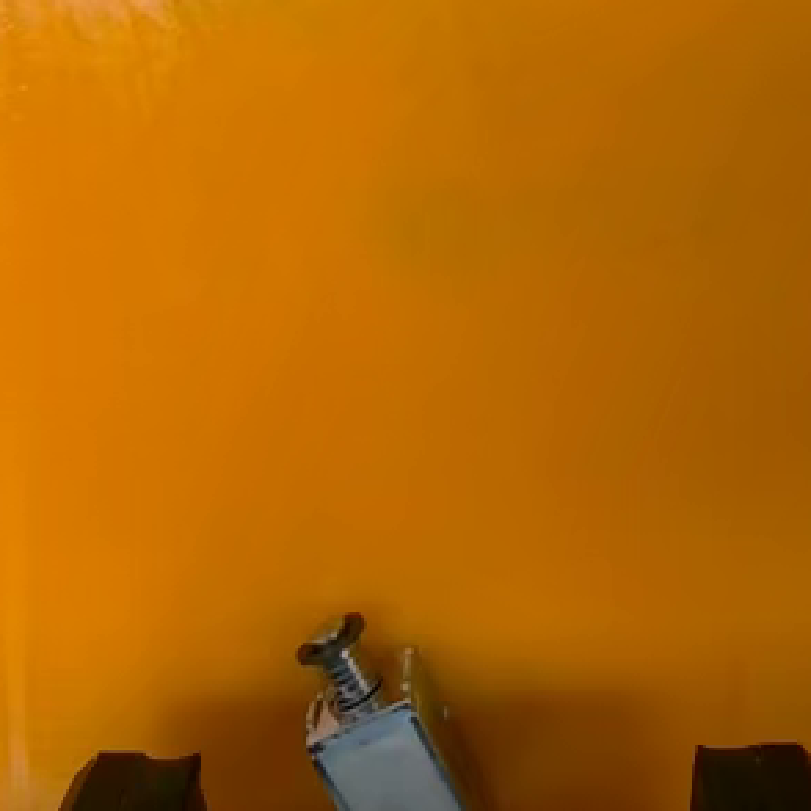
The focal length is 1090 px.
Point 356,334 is 0.0 cm above the table.
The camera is 9.4 cm above the table.
